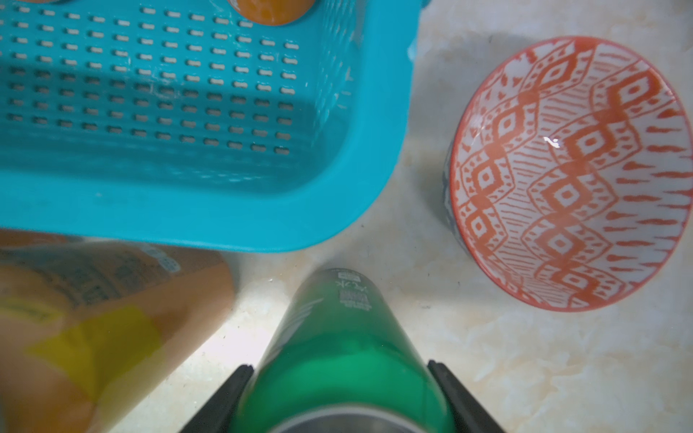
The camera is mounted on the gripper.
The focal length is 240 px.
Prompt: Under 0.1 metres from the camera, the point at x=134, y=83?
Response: Nope.

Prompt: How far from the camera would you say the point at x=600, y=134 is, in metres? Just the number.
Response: 0.130

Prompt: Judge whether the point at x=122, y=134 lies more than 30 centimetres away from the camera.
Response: Nope.

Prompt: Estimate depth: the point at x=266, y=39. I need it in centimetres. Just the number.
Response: 15.4

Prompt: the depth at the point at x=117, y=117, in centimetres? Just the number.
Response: 15.3

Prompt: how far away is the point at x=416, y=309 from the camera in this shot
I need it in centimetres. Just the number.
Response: 16.6

